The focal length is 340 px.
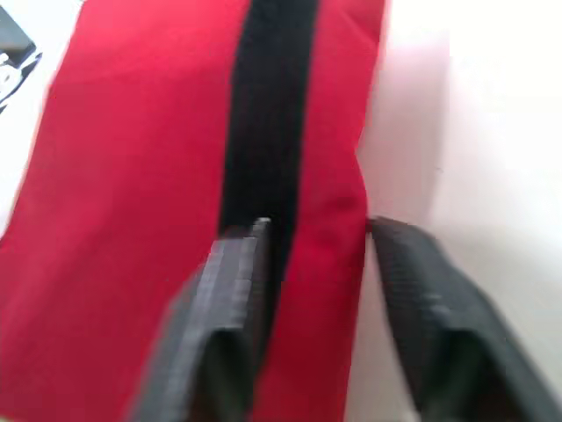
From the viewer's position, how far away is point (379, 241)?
0.082 meters

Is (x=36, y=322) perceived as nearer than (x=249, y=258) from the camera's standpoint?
No

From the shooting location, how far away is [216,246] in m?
0.071

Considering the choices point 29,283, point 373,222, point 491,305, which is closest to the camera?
point 491,305

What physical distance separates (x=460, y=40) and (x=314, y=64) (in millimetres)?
73

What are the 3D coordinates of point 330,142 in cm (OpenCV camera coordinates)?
(1.4, -2.0, 9.7)

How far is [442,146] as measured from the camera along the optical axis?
4.67 inches

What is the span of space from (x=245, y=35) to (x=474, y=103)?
8.4 cm

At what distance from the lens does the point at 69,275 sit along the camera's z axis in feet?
0.376

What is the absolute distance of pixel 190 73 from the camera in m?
0.113

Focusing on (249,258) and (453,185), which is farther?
(453,185)

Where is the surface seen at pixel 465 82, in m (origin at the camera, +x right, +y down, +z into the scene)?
(0.068, -0.048, 0.125)

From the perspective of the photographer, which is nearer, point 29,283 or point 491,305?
point 491,305

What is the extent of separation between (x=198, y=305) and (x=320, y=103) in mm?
67

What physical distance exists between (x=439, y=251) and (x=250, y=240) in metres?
0.040

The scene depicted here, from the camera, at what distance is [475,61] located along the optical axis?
12.7 cm

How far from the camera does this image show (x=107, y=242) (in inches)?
4.42

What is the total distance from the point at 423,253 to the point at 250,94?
0.065m

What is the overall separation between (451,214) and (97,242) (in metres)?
0.117

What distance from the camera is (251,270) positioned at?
0.065 m

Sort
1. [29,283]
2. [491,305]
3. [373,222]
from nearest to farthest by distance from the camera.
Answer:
[491,305], [373,222], [29,283]

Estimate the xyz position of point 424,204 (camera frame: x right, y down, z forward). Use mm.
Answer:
(47, -2, 112)

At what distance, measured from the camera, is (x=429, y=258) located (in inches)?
2.70
